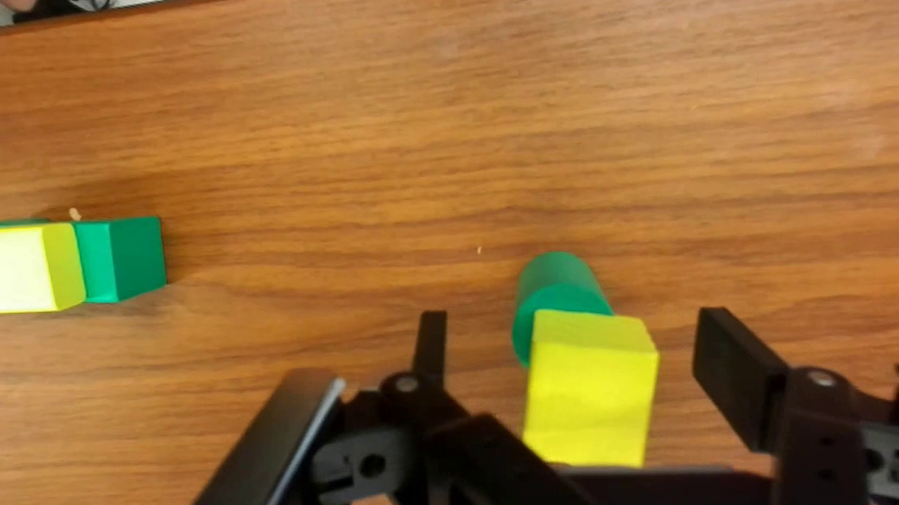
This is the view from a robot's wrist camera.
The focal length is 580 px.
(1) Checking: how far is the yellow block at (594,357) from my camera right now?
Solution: approx. 0.141 metres
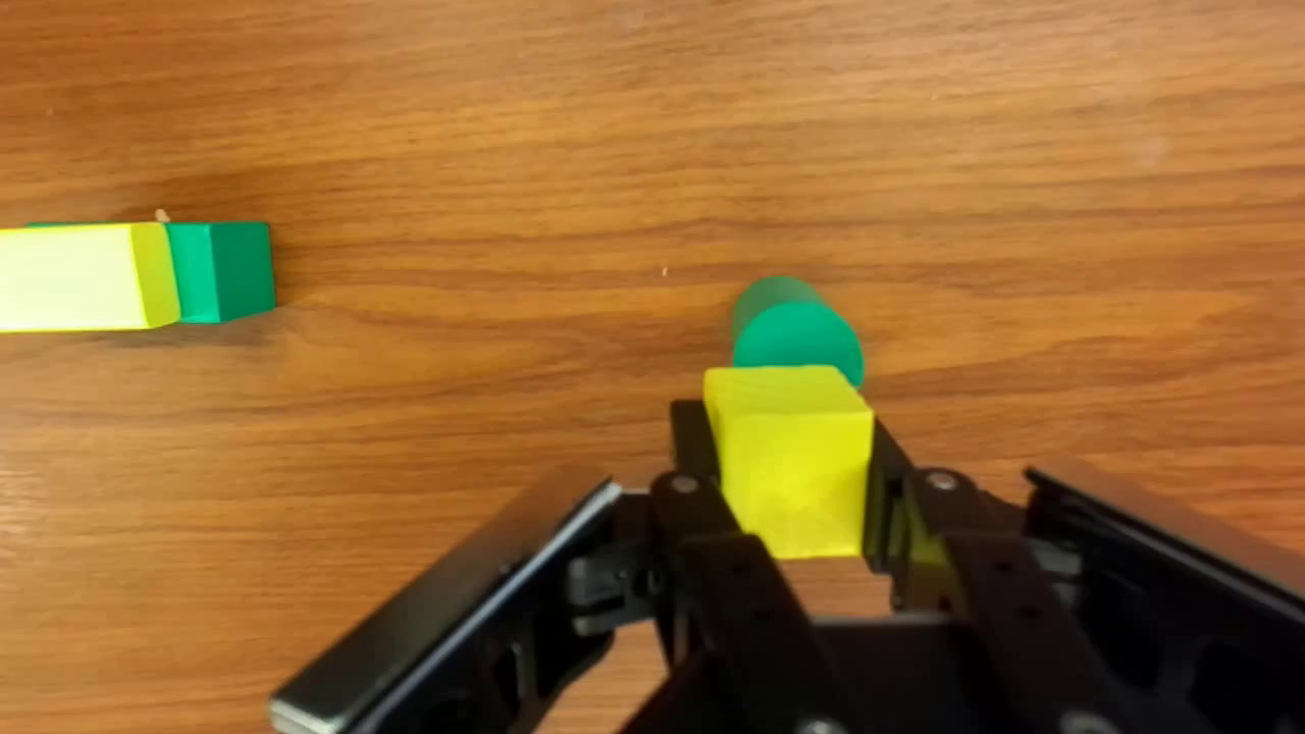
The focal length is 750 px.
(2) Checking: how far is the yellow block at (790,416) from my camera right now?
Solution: approx. 0.145 metres
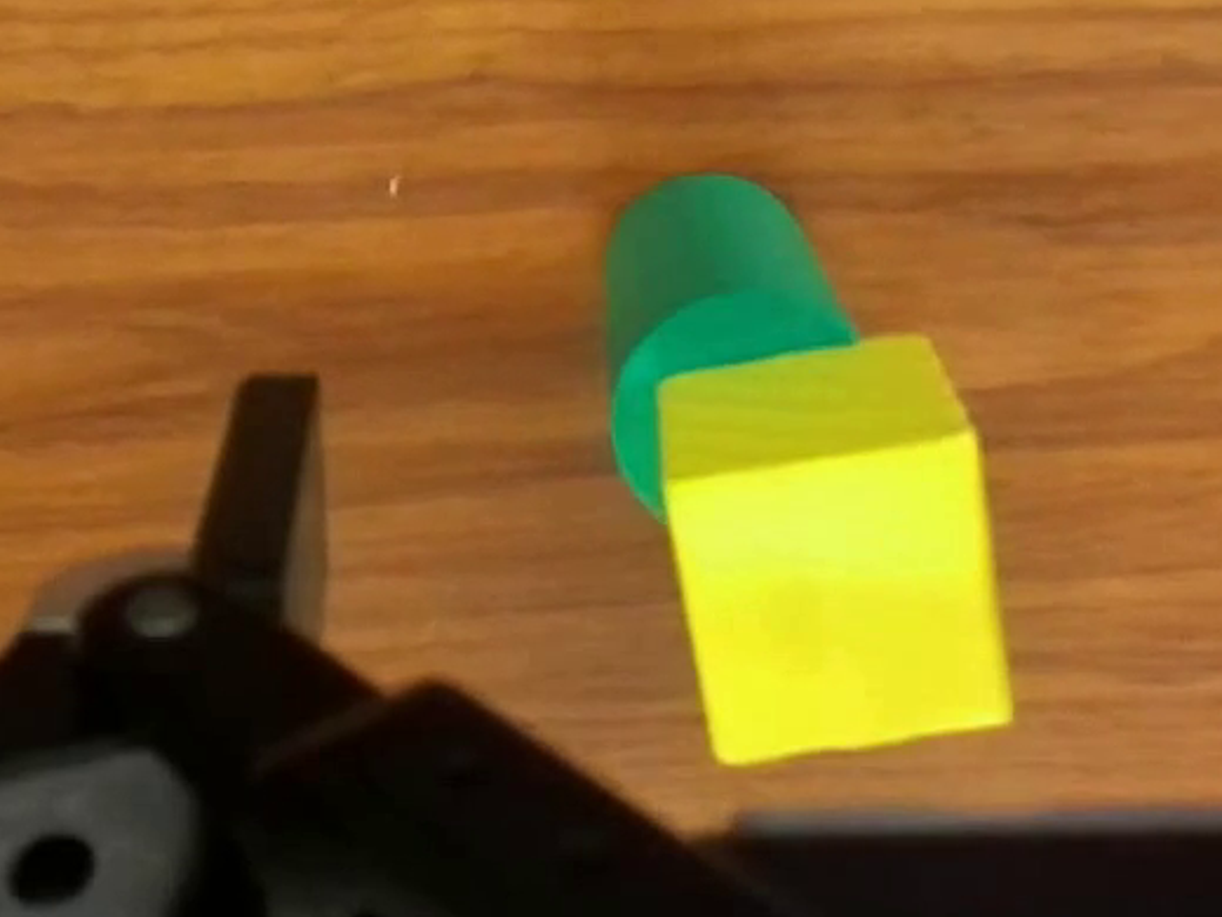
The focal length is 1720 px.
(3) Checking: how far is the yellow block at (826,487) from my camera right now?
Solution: approx. 0.166 metres
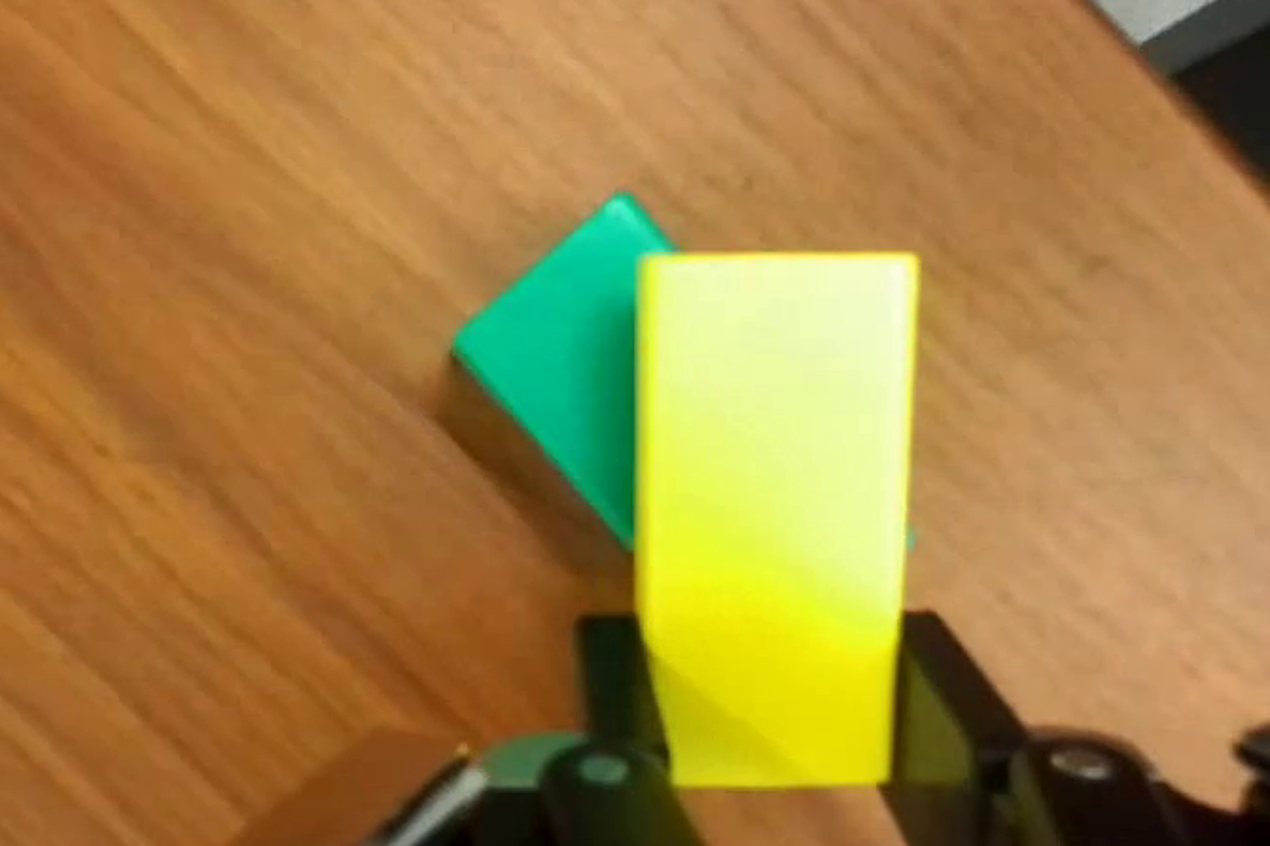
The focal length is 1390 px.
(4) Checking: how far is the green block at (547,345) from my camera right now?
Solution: approx. 0.177 metres
